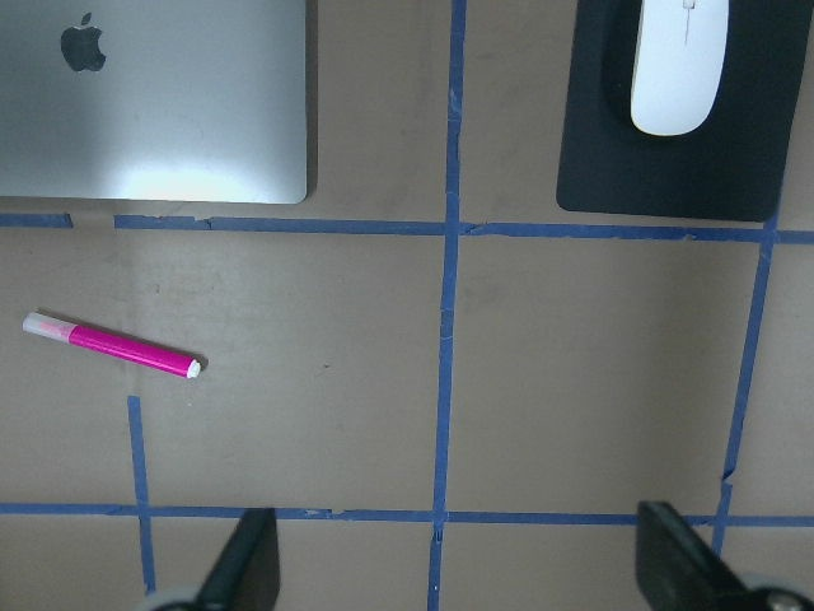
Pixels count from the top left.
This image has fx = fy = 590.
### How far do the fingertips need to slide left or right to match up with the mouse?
16.7 cm right.

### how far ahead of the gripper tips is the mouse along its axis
25.4 cm.

